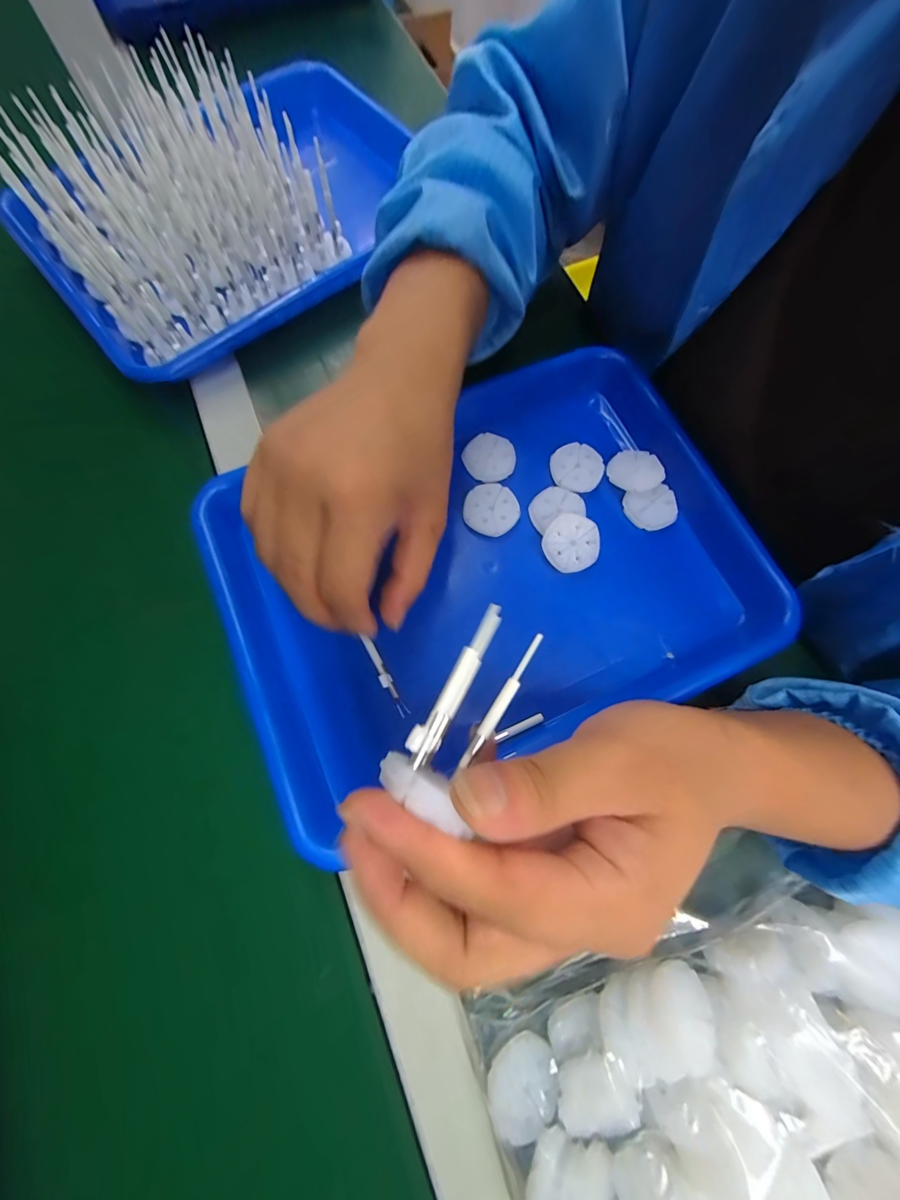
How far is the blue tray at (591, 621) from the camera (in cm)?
26.9
